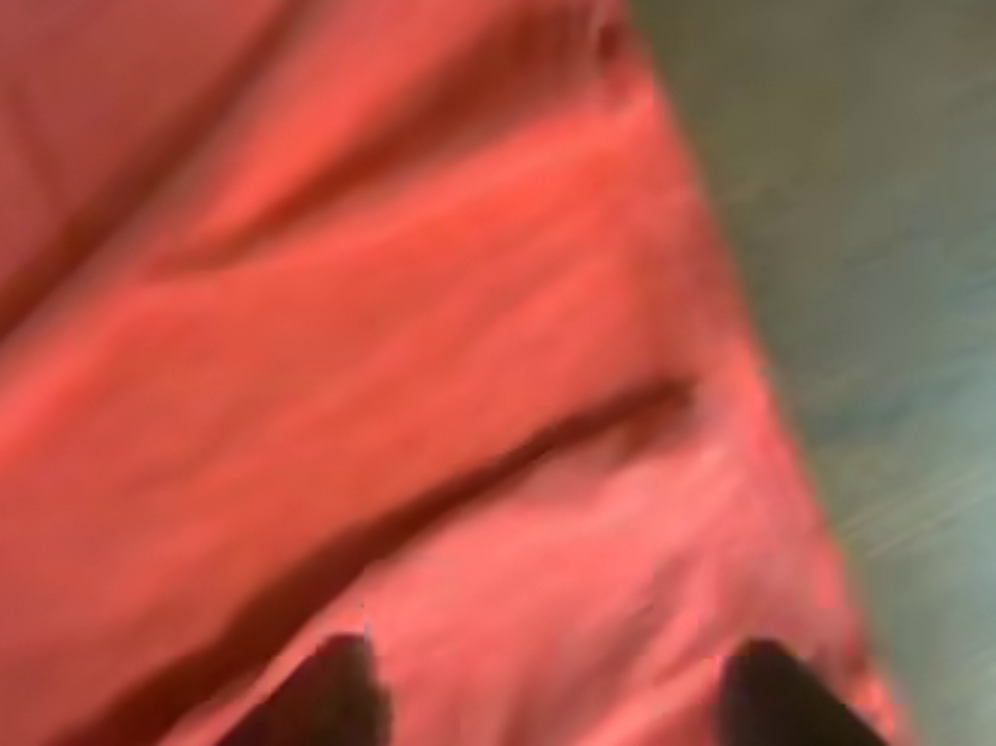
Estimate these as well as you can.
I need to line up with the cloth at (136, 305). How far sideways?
left 10.5 cm
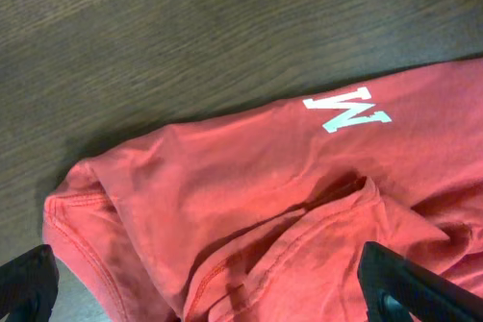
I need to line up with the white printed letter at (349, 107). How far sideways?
right 9.0 cm
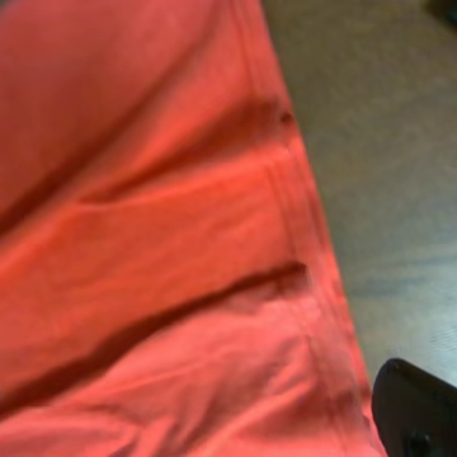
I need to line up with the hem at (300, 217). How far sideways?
right 6.4 cm
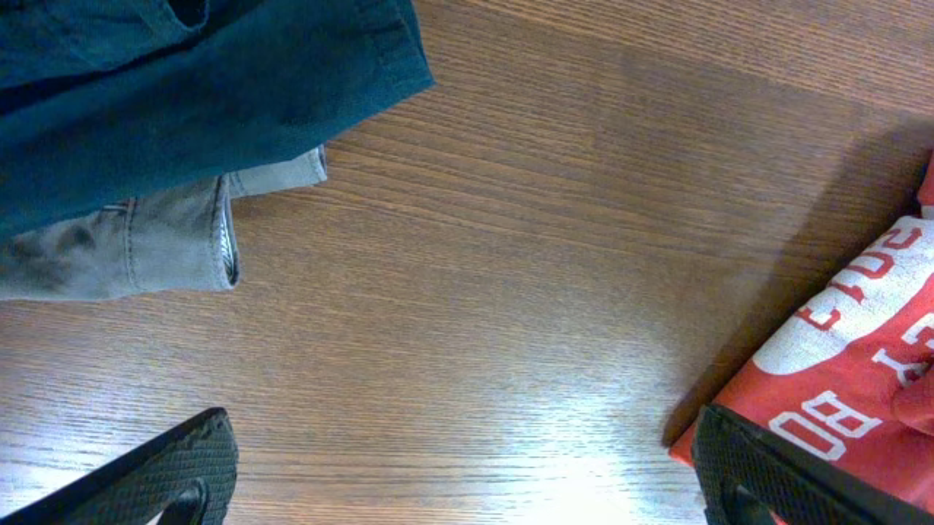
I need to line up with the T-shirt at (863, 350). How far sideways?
right 22.9 cm
